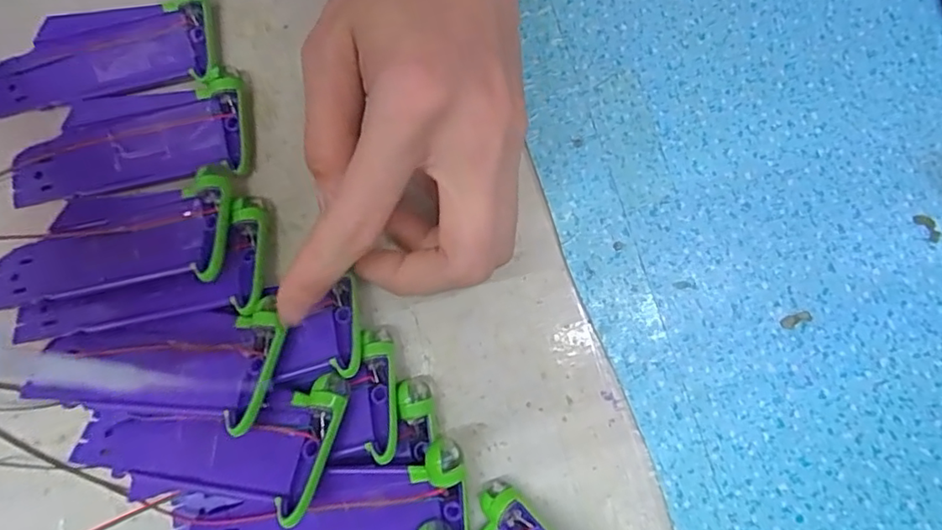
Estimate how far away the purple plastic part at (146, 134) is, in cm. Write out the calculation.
Edges: (14, 158), (250, 122)
True size ≈ 9.2 cm
Size in the image = sqrt((250 - 14)^2 + (158 - 122)^2) = 239 px
Focal length ≈ 570 px
Depth = focal length * true size / size in the image = 570 * 9.2 / 239 = 21.9 cm
